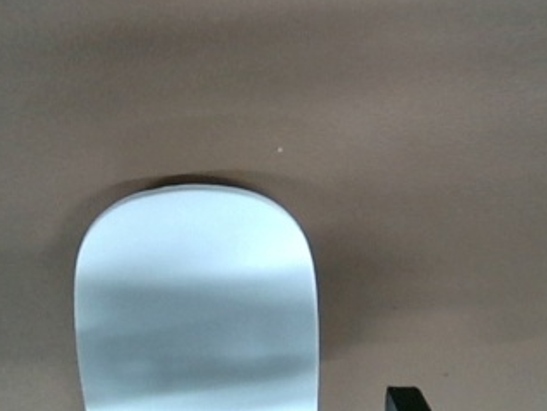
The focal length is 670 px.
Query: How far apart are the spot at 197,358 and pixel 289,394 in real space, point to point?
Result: 1.0in.
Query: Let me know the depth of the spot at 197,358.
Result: 6.5in.
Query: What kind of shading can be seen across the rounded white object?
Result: A soft, darker band across it
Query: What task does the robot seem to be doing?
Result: Unclear, perhaps approaching the white object
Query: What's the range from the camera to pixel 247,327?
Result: 6.4in.
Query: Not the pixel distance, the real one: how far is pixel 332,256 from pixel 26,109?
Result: 3.2in.
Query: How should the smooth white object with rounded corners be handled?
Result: Grip it gently by its sides
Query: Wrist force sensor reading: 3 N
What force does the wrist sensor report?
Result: The wrist sensor reports a force of 3 N.
